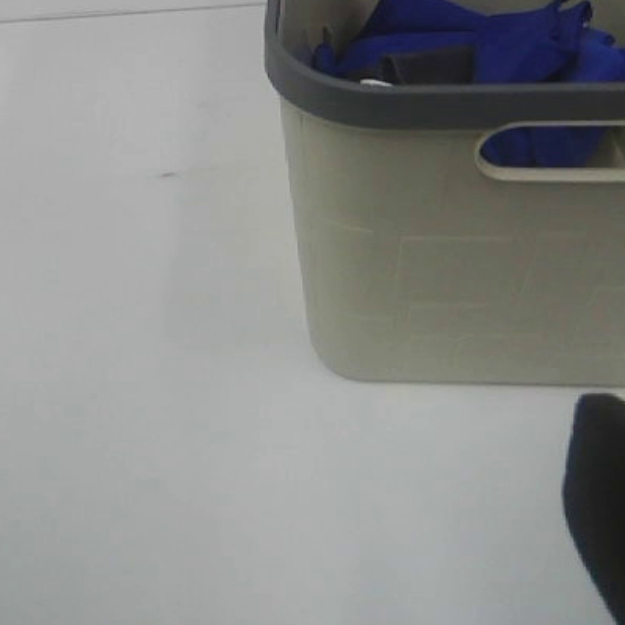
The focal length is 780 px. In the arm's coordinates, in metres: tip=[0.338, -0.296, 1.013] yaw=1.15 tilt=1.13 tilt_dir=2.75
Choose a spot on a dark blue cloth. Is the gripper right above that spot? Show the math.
Dark blue cloth: pixel (547, 44)
Going straight down, the gripper lands: below the picture
Gap right in the picture ≈ 0.160 m
Gap up in the picture ≈ 0.329 m
Picture right, in the arm's axes = (cos(yaw), sin(yaw)) = (cos(1.15), sin(1.15)) = (0.408, 0.913)
Picture up, in the arm's axes = (-sin(yaw), cos(yaw)) = (-0.913, 0.408)
Move = gap right × picture right + gap up × picture up = 0.160 × (0.408, 0.913) + 0.329 × (-0.913, 0.408) = (-0.235, 0.280) m
Goal = tip + move = (0.338, -0.296) + (-0.235, 0.280) = (0.103, -0.016) m
Length of the move = √((-0.235)² + 0.280²) = 0.366 m
Lined up (within 0.02 m)? 0.366 ≥ 0.02, so no
